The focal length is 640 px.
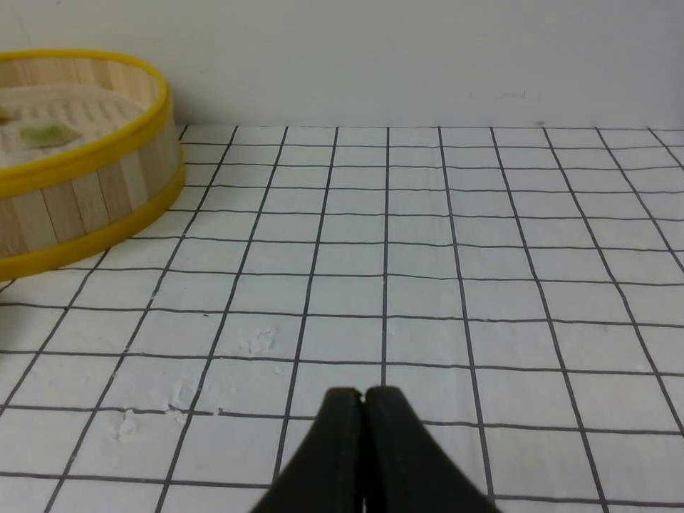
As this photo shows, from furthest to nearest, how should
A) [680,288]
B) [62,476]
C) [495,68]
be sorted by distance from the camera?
[495,68] > [680,288] > [62,476]

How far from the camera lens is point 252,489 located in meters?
0.28

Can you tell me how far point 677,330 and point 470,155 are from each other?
23.5 cm

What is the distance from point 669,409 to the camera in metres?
0.32

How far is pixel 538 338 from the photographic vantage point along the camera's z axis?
1.180 feet

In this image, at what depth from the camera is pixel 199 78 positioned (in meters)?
0.59

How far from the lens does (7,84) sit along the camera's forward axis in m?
0.58

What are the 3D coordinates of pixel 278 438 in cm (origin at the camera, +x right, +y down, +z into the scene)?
(-2.9, 8.5, 30.0)

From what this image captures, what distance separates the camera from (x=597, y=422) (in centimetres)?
31.0

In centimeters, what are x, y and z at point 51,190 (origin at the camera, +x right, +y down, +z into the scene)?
(-17.5, -4.0, 38.8)

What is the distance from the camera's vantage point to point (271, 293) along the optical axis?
1.289ft

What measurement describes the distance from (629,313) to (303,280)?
0.635 ft

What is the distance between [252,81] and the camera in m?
0.59

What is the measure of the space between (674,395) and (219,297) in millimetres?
251

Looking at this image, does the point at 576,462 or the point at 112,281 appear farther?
the point at 112,281

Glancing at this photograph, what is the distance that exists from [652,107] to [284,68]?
33.2 centimetres

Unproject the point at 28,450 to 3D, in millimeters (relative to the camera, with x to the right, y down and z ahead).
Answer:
(-143, 89, 293)

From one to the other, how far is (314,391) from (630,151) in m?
0.38

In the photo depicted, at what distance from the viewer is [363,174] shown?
52.0 centimetres

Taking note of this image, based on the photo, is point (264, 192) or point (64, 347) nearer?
point (64, 347)

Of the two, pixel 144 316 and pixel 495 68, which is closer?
pixel 144 316

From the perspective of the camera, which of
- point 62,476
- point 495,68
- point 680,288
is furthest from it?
point 495,68

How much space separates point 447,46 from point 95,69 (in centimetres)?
31.1
